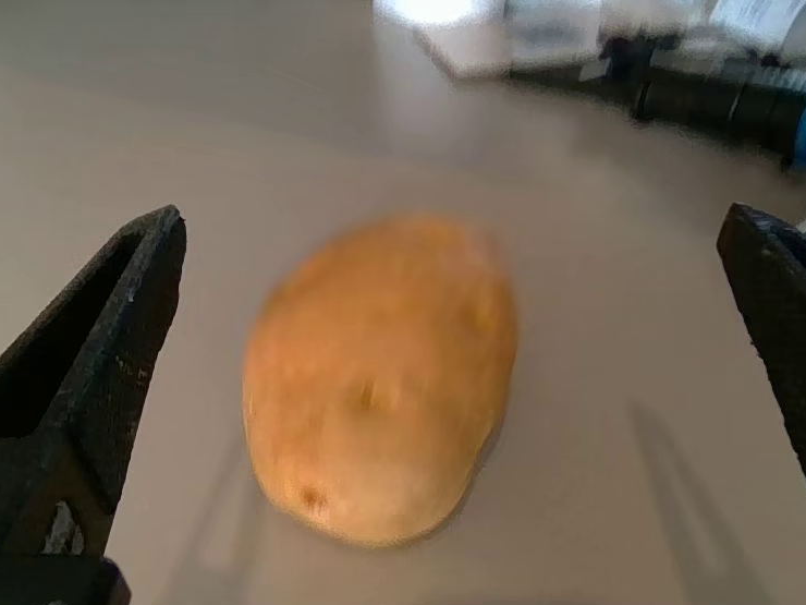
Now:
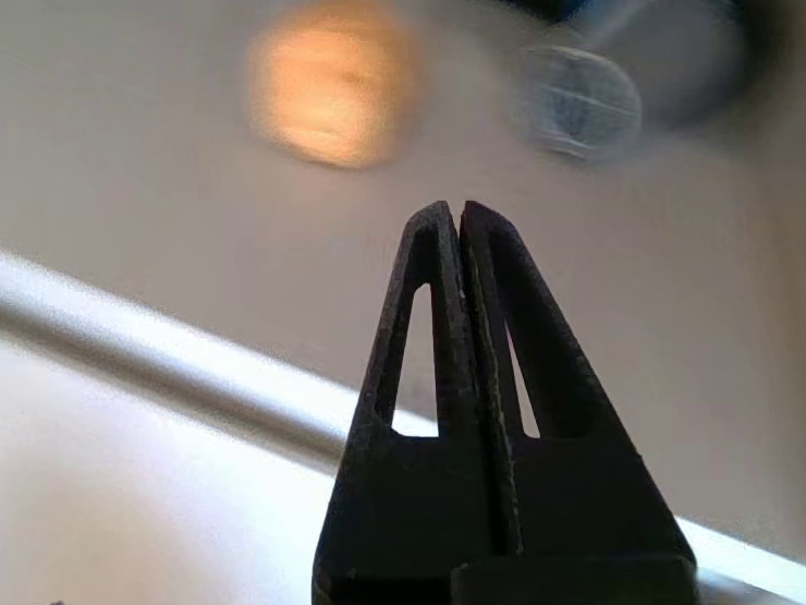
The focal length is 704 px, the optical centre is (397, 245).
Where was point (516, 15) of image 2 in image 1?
[694, 145]
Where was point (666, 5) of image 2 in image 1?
out of view
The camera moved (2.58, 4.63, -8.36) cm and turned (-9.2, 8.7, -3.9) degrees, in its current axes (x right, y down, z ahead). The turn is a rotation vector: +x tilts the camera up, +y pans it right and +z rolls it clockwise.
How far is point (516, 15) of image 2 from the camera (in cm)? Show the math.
In image 1: (694, 145)
Lens distortion: small
Without the rotation = (694, 145) rotated by (9.2, -8.7, 3.9) degrees = (592, 51)
Parallax in x = 592 - 516 = 76 px
Pixels from centre = 592 - 397 = 195 px
Depth = (focal length · move right - pixels from centre · move ahead) / parallax = (704 · 2.58 - 195 · (-8.36)) / 76 = (1816.32 - (-1630.2)) / 76 = 3446.52 / 76 = 45.3 cm
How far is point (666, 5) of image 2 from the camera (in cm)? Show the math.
In image 1: out of view, so can't triangulate
Depth ≈ 34.0 cm
